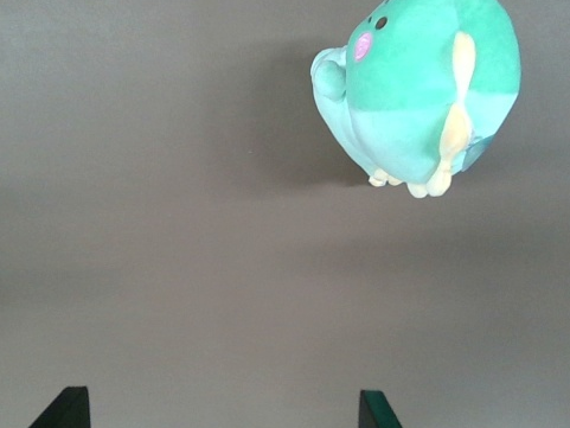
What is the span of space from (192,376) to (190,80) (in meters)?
0.320

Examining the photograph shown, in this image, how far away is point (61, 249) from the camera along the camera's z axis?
18.10 inches

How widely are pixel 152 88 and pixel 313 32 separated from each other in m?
0.155

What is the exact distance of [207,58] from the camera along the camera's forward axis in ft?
1.375

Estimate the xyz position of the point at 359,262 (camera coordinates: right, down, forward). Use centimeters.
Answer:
(7.7, 5.1, 48.2)

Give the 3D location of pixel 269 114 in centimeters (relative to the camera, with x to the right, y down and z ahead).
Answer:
(-1.5, -9.3, 43.5)

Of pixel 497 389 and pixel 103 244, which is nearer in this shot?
pixel 103 244

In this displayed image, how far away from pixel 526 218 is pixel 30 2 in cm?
51.4

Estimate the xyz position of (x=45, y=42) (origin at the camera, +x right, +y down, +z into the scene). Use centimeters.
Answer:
(-21.6, -15.5, 40.7)

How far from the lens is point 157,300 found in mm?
481

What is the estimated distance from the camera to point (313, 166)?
45.1 cm

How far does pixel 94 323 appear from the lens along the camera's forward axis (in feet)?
1.588

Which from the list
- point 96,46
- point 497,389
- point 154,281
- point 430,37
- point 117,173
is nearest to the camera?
point 430,37

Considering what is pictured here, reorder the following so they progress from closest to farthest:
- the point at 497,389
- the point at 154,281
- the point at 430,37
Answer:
the point at 430,37, the point at 154,281, the point at 497,389

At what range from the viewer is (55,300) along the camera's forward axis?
0.475 metres

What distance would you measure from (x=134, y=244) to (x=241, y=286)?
11.9 centimetres

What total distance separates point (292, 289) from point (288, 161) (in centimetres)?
13.6

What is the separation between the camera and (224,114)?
43.3 centimetres

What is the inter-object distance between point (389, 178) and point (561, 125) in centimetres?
18.5

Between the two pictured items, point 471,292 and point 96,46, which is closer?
point 96,46

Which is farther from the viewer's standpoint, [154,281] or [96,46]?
[154,281]

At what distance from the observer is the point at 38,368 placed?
495mm

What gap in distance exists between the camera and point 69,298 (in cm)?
47.5
